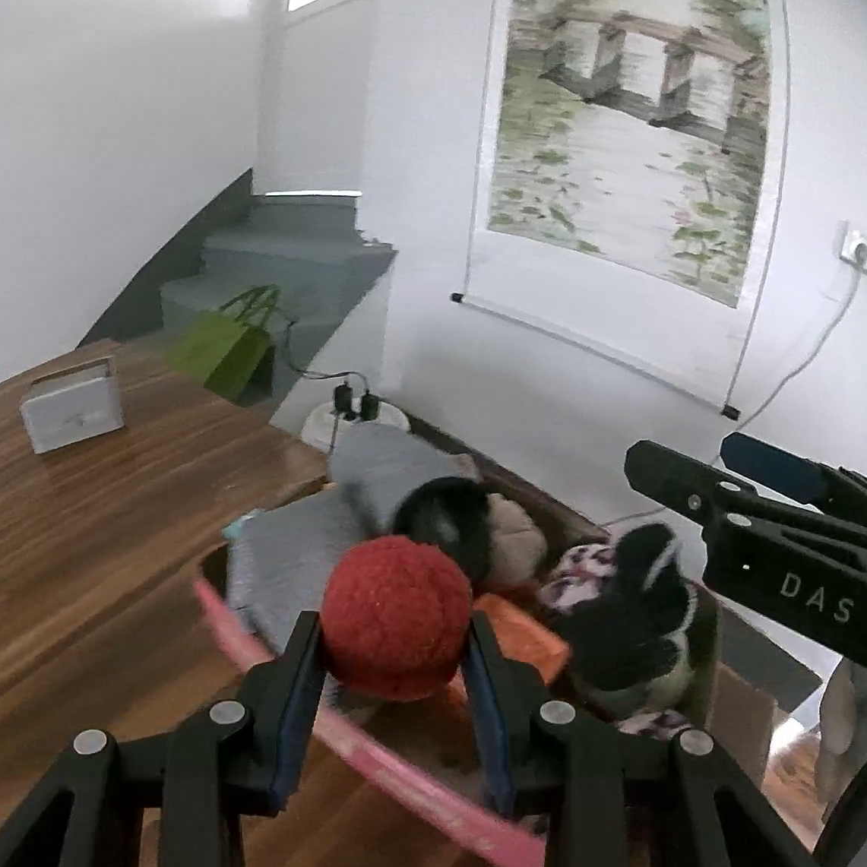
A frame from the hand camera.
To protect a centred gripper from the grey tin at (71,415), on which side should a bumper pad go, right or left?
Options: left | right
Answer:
left
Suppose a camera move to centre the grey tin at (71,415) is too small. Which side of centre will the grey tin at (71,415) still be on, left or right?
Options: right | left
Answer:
left
